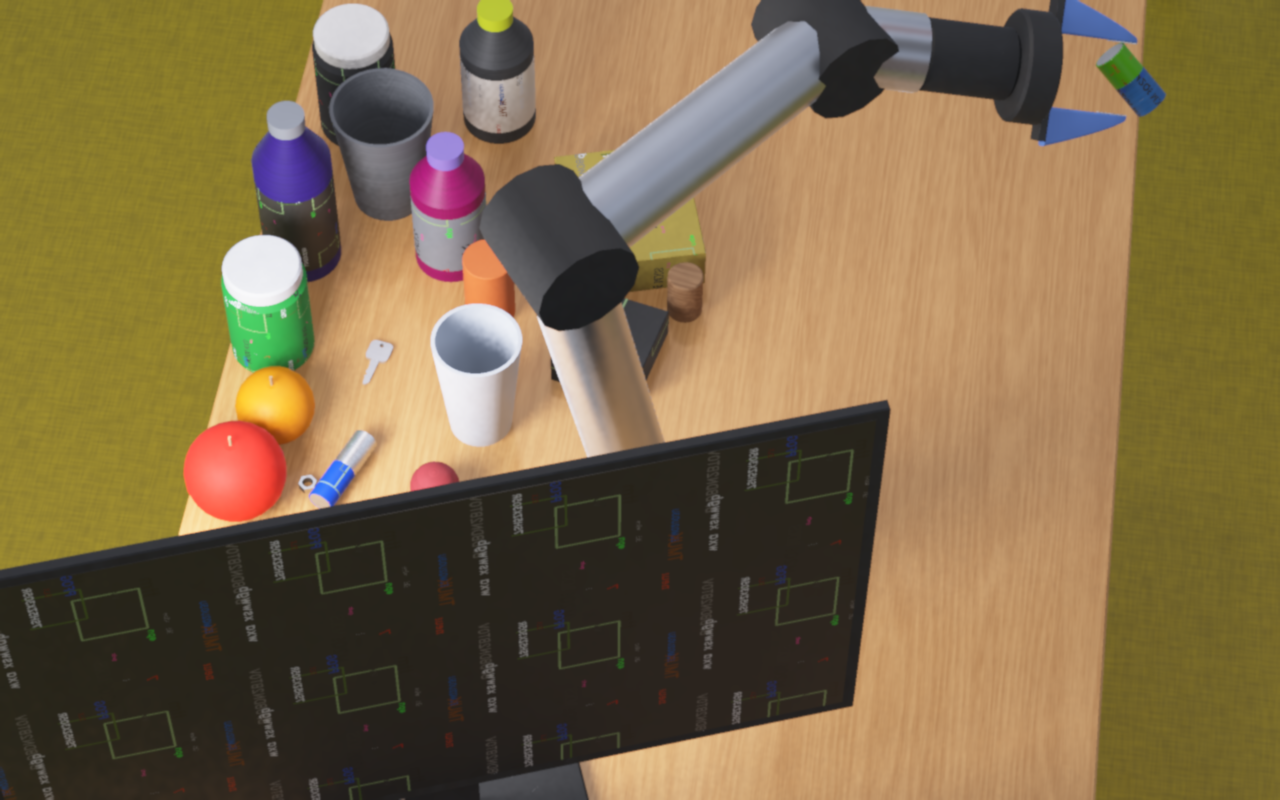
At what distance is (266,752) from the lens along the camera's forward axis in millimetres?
2130

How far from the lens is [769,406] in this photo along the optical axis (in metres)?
2.547

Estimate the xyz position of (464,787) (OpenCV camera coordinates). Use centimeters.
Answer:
(-12.7, 28.0, 225.6)

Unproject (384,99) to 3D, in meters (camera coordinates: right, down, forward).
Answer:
(-0.215, -0.253, 2.628)

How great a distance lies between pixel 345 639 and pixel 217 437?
442mm

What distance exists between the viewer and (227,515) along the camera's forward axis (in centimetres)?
244.0

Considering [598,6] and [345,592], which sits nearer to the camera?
[345,592]

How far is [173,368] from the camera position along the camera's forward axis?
351.5 centimetres

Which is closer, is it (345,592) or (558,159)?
(345,592)

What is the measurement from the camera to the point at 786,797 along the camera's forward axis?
7.674 feet

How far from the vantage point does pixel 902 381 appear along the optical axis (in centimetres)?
256.2

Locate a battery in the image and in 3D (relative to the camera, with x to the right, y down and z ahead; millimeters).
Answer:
[343,469], at (-236, 55, 2483)

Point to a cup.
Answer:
(478, 370)

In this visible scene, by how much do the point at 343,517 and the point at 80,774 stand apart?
315mm

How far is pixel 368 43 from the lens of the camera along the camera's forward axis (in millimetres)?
2610

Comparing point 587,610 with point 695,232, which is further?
point 695,232

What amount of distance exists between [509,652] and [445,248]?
0.570 meters

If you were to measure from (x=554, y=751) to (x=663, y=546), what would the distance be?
255 mm

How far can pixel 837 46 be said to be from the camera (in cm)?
217.4
